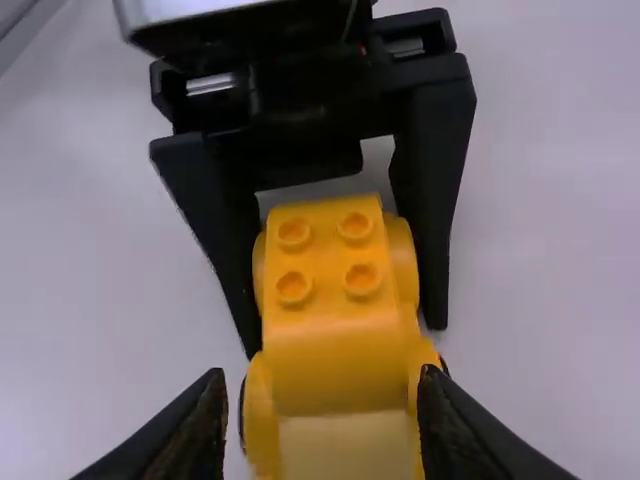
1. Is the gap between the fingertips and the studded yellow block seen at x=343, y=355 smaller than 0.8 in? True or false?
true
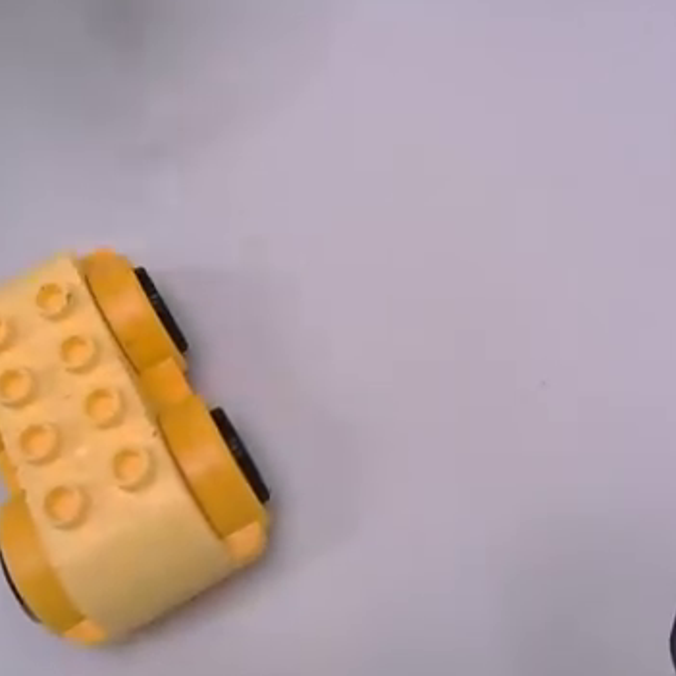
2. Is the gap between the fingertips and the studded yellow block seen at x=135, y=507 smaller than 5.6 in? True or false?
true
